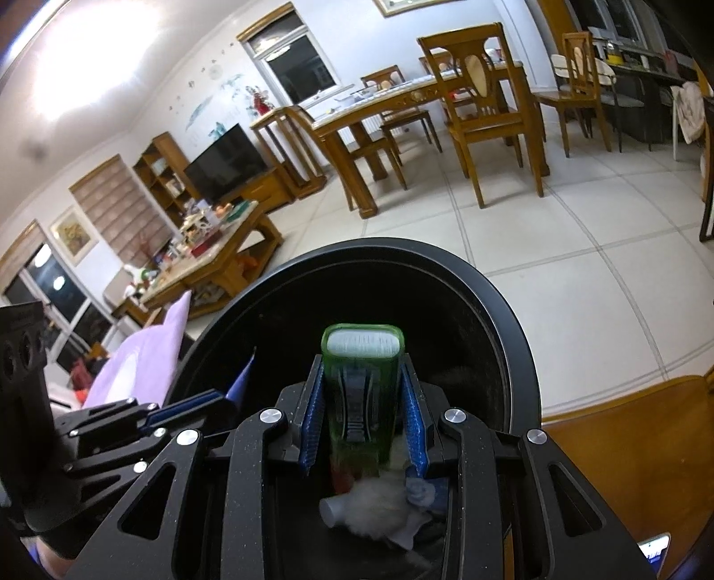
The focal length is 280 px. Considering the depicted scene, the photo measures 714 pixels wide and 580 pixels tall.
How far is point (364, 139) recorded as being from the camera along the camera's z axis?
2125 mm

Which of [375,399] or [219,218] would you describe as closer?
[375,399]

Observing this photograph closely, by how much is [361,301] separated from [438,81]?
1.35 metres

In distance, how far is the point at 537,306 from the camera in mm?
896

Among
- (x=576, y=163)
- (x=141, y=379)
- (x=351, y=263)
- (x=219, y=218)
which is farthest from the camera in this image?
(x=219, y=218)

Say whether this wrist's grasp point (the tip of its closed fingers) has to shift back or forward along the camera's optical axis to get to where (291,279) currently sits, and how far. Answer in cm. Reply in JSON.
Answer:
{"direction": "forward", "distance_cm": 11.5}

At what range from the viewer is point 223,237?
1736 millimetres

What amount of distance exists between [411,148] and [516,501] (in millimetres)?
3197

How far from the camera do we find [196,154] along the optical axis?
3.13 m

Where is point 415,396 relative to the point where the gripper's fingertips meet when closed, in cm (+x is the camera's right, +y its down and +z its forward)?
(1.8, -0.3, -4.0)

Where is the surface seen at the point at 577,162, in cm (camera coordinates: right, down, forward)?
(158.8, -99.7, 133.8)

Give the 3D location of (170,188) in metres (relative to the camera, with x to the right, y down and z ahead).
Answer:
(-2.818, -1.662, 3.180)

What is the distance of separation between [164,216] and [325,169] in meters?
2.71

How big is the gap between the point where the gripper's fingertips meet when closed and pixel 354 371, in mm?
27

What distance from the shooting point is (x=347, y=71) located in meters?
2.33

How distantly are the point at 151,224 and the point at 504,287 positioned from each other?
4506mm

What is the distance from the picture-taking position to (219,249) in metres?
1.64

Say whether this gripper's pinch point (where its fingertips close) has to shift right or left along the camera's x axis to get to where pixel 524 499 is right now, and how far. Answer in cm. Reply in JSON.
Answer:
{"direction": "right", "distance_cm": 4.4}

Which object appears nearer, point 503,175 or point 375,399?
point 375,399

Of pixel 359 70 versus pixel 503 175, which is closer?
pixel 503 175

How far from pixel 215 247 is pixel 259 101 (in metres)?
1.94

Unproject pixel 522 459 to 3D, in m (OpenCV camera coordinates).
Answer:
(0.048, 0.047, 0.060)

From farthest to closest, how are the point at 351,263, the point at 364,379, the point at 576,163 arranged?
the point at 576,163 > the point at 351,263 > the point at 364,379

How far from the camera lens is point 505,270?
1.08m

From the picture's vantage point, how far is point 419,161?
2328mm

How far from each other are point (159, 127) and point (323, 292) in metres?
4.68

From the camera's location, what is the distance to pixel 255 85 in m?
2.45
